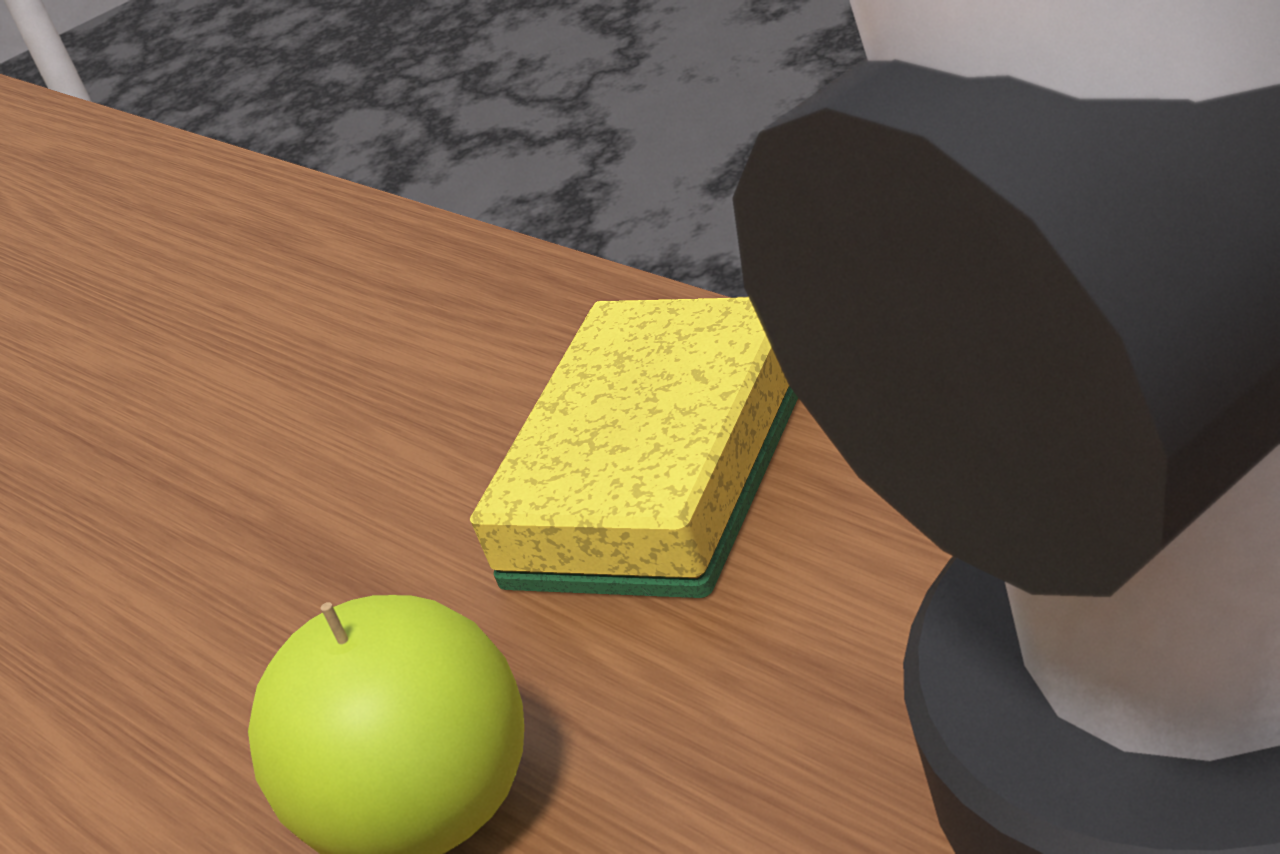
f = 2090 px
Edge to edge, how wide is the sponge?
6.4 centimeters
